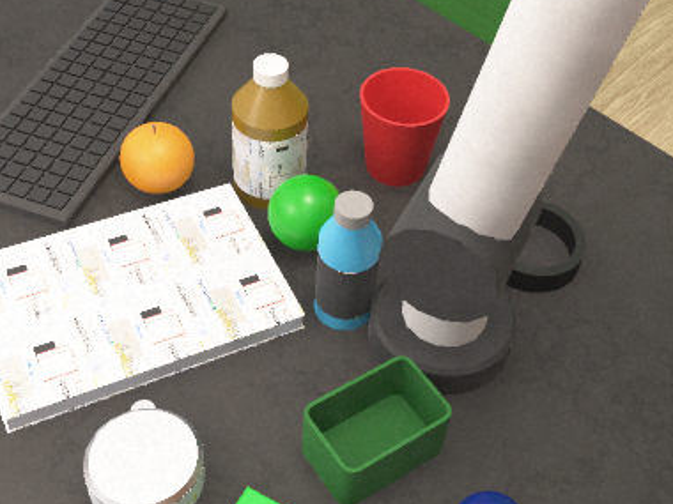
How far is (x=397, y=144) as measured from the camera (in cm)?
90.9

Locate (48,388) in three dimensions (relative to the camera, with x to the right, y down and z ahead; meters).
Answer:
(-0.221, 0.105, 0.771)

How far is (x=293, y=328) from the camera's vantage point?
839 mm

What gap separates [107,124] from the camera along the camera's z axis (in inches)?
38.46

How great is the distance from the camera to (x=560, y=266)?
0.874 m

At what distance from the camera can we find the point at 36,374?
779 mm

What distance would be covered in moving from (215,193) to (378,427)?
27.6 cm

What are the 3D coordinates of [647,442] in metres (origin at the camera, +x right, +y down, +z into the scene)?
(0.249, 0.153, 0.788)

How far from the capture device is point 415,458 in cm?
74.8

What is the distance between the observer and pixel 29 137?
0.957 m

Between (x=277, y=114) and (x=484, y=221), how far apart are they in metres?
0.253

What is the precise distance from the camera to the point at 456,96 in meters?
1.058

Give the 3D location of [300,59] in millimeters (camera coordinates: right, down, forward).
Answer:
(-40, -212, 1084)

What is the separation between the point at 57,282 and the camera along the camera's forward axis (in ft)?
2.753
